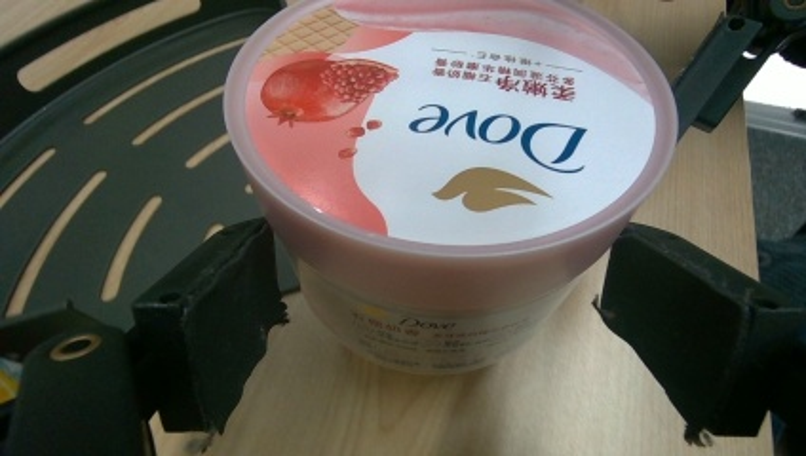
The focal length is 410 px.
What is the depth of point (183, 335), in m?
0.062
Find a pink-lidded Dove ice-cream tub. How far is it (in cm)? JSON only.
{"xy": [455, 143], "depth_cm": 7.2}
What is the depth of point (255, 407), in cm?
15.3
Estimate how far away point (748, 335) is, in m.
0.061
